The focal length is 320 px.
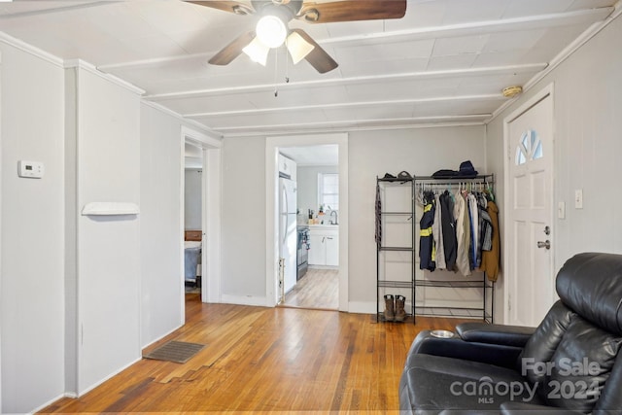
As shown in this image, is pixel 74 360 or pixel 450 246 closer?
pixel 74 360

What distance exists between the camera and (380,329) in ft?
10.8

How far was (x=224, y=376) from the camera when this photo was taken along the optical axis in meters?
2.39

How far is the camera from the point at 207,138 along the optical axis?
3908mm

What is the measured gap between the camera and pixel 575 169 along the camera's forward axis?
1.90 m

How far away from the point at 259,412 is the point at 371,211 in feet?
8.11

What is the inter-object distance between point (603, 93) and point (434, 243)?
2044 mm

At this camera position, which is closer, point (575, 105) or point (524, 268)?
point (575, 105)

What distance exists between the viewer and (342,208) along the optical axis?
3.89 m

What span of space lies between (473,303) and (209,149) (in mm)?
3770

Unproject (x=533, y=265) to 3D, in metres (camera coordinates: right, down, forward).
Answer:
(1.80, 0.47, 2.58)

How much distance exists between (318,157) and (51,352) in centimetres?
468

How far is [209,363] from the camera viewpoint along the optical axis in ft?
8.48

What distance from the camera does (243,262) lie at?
418 centimetres

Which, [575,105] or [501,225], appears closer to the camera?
[575,105]

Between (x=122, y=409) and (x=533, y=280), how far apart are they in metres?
3.12

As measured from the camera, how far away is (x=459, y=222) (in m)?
3.35

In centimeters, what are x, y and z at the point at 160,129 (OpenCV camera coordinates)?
(-147, -76, 310)

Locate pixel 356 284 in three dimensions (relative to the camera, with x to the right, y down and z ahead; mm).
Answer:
(550, 934, 3865)

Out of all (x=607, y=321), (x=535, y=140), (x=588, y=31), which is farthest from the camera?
(x=535, y=140)

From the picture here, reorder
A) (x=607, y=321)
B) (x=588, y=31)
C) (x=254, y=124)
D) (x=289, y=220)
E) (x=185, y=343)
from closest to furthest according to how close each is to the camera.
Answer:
(x=607, y=321) → (x=588, y=31) → (x=185, y=343) → (x=254, y=124) → (x=289, y=220)

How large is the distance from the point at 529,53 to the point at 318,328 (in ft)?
9.58

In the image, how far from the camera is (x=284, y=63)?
2156 mm
